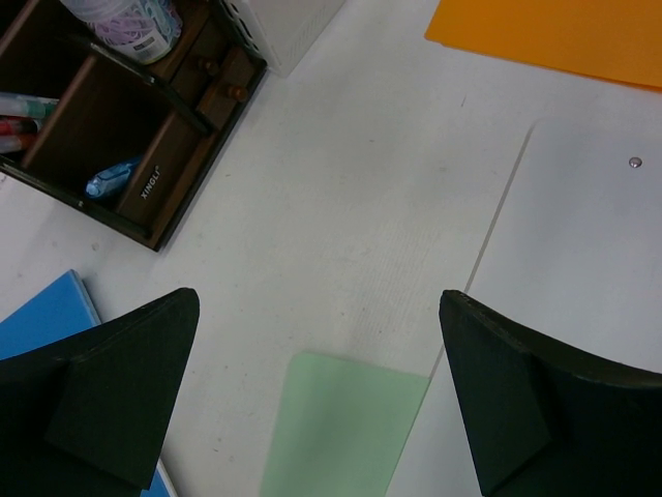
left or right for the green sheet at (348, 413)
right
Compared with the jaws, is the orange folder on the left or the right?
right
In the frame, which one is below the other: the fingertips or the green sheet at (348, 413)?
the green sheet at (348, 413)
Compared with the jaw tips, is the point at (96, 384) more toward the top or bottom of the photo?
bottom
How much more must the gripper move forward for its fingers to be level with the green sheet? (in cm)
approx. 1.1cm
